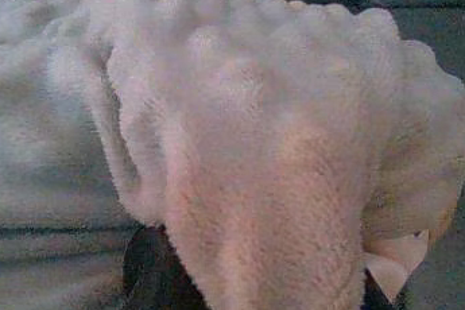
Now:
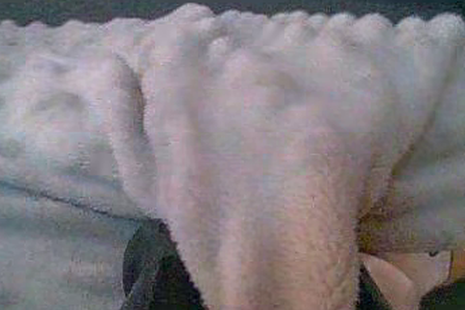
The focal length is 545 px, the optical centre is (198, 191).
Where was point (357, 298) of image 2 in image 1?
on the gripper
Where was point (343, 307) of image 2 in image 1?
on the gripper
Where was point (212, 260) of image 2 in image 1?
moved
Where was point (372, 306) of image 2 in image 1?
on the gripper
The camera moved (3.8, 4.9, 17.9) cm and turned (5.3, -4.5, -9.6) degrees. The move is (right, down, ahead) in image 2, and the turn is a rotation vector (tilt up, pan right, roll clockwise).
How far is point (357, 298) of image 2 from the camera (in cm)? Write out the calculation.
Same point in image 1: it moves with the camera, so can't triangulate
Depth by eye ~ 6.6 cm
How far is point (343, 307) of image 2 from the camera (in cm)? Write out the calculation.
Same point in image 1: it moves with the camera, so can't triangulate
Depth by eye ~ 6.2 cm
